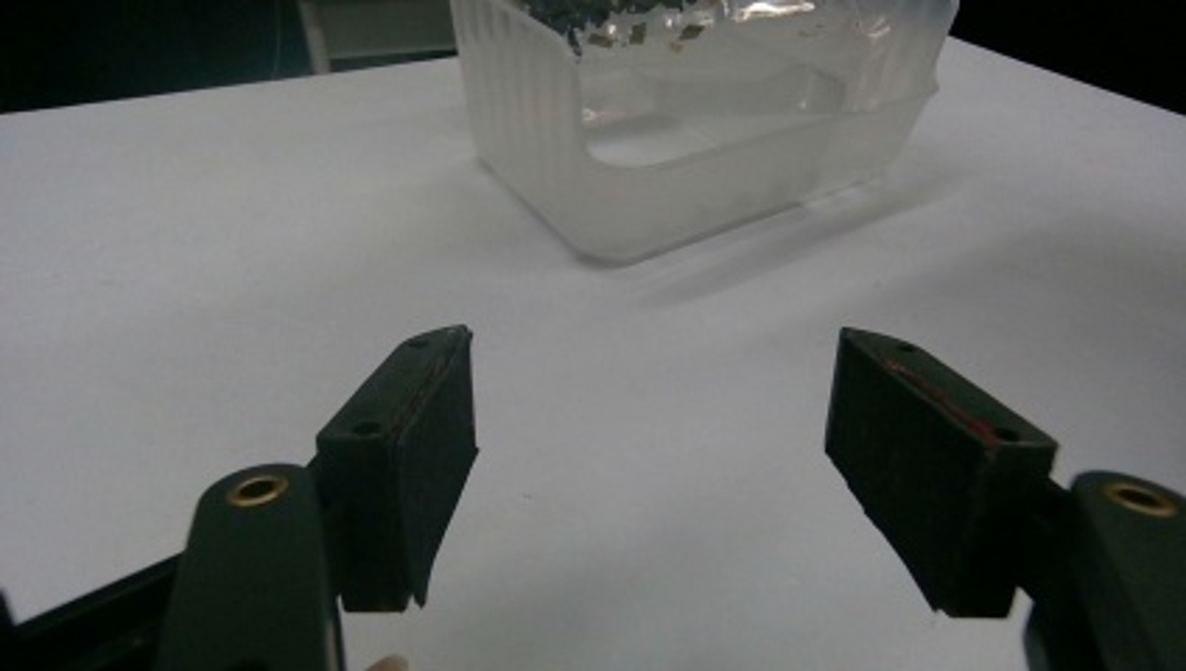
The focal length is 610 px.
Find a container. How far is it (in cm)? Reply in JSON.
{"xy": [700, 155], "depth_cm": 24.2}
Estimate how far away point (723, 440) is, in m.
0.207
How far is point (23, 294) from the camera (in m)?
0.235
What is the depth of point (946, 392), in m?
0.080
